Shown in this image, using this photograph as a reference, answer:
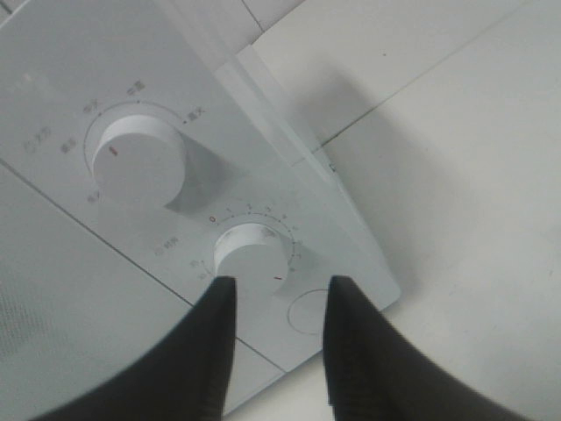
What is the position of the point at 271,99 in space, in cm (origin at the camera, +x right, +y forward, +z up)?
(-0.6, 29.2, 6.3)

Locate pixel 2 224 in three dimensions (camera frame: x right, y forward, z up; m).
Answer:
(-0.126, 0.201, -0.013)

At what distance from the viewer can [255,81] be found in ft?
0.914

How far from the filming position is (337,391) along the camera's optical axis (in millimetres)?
108

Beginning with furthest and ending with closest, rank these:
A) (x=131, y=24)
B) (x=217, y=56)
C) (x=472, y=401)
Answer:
(x=217, y=56)
(x=131, y=24)
(x=472, y=401)

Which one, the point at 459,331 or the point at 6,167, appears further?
the point at 459,331

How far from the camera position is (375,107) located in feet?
1.551

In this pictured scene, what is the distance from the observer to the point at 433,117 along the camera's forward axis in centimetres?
40.0

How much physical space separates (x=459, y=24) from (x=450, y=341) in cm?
37.4

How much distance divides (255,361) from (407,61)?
1.233 feet

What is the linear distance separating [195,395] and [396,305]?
0.237 meters

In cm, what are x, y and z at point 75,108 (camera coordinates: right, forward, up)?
(-8.3, 18.0, 3.5)

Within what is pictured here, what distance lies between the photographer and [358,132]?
46.0cm

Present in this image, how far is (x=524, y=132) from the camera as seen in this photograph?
319mm

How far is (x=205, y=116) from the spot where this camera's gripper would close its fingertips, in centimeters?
9.9

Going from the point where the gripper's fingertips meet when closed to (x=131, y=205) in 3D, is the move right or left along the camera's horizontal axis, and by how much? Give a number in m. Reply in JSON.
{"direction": "left", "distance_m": 0.064}

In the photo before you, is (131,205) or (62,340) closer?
(131,205)

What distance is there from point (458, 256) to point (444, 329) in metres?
0.051

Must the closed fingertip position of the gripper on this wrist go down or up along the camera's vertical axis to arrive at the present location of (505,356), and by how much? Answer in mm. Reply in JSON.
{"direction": "down", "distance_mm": 49}

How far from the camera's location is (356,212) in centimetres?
32.4

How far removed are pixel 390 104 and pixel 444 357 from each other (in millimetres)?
289

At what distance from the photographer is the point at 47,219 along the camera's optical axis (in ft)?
0.666

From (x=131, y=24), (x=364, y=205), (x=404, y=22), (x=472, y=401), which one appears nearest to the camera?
(x=472, y=401)

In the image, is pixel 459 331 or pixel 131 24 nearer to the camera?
pixel 131 24

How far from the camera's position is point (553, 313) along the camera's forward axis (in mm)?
219

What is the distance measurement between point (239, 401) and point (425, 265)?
0.149 m

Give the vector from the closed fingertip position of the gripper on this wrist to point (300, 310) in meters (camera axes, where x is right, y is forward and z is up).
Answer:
(0.011, 0.127, -0.034)
